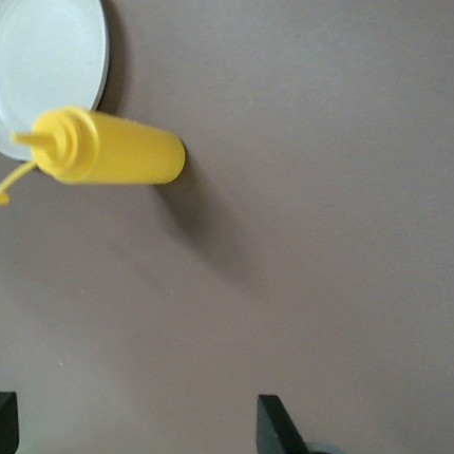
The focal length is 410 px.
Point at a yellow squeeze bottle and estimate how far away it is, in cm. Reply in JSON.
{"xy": [108, 147], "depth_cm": 25.8}
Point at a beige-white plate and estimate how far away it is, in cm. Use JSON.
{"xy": [34, 62], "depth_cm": 43.0}
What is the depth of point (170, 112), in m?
0.370
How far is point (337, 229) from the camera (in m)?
0.315
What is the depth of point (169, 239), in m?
0.388
